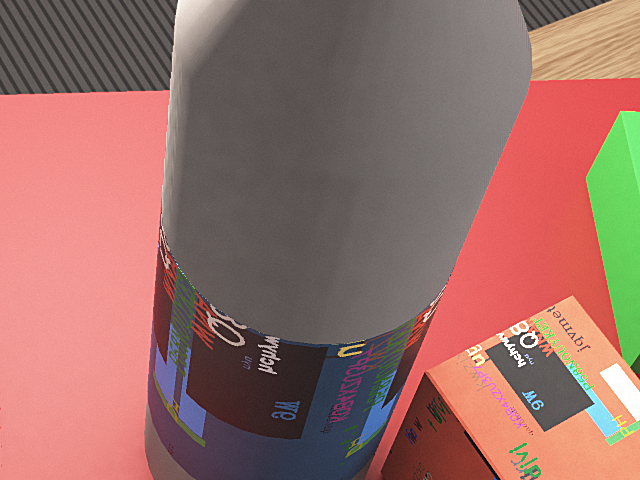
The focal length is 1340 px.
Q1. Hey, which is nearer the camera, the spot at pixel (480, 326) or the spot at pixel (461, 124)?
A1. spot at pixel (461, 124)

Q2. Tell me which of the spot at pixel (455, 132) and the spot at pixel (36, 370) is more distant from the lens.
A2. spot at pixel (36, 370)

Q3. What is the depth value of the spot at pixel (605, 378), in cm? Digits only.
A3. 45.5

